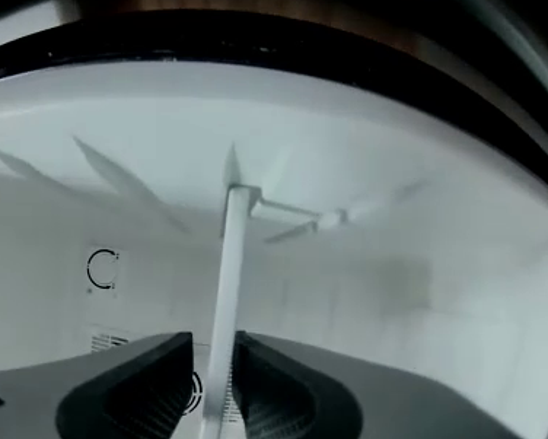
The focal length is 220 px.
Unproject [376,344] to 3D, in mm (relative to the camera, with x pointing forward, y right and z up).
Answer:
(234, 123, -138)

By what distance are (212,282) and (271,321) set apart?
76mm

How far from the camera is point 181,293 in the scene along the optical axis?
202 mm

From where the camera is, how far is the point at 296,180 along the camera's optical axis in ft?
0.26

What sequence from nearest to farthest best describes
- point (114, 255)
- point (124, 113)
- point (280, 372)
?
point (124, 113)
point (280, 372)
point (114, 255)

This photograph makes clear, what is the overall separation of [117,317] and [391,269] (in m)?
0.31

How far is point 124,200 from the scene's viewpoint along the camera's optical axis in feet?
0.30

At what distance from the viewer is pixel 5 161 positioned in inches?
1.69

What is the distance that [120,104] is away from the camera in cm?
3.3

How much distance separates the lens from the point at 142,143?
0.153ft

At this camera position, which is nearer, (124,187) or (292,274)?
(124,187)

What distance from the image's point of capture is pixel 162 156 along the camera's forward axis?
0.06 m

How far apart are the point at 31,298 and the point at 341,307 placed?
36.0 centimetres

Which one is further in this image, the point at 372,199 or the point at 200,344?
the point at 200,344

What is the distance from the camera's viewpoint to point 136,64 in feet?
0.10

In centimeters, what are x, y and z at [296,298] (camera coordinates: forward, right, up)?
(23.1, 2.6, -8.2)

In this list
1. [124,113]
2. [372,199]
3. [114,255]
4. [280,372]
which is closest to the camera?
[124,113]

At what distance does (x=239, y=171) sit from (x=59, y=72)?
0.189ft

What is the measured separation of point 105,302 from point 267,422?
21.0cm

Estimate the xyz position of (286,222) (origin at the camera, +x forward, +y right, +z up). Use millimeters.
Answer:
(119, 7, -2)

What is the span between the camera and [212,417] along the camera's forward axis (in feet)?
0.22

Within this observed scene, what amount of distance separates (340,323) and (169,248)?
0.654ft
